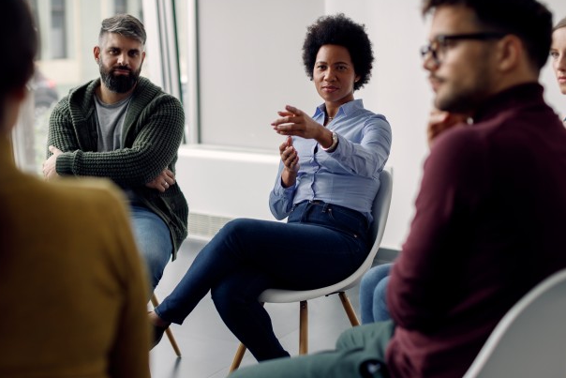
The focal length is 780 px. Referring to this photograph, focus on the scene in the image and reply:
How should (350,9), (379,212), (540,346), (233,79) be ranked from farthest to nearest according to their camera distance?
(233,79), (350,9), (379,212), (540,346)

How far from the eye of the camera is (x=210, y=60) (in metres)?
5.73

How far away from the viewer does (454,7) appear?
5.27ft

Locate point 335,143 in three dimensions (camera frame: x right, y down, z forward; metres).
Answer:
(0.18, -0.16, 2.72)

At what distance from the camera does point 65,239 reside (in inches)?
42.8

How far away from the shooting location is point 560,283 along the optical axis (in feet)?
4.48

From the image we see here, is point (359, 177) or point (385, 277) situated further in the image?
point (359, 177)

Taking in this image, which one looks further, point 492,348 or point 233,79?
point 233,79

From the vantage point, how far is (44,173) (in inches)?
119

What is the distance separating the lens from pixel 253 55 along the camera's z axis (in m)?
5.49

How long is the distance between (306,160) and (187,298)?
0.71 meters

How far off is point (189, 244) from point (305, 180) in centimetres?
265

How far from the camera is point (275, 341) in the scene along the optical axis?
2622 mm

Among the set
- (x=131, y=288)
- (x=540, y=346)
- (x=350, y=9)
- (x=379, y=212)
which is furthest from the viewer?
(x=350, y=9)

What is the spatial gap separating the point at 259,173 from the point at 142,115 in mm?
2204

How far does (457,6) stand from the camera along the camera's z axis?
1602 mm

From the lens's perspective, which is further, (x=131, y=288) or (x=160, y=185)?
(x=160, y=185)

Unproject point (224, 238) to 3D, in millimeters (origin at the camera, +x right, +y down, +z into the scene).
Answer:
(-194, 164, 2573)

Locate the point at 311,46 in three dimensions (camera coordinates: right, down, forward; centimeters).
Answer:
(12, -60, 328)

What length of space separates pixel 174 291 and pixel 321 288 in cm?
50

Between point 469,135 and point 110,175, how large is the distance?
179 cm

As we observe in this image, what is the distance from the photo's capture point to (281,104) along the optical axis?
5407mm

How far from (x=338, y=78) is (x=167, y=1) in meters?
3.17
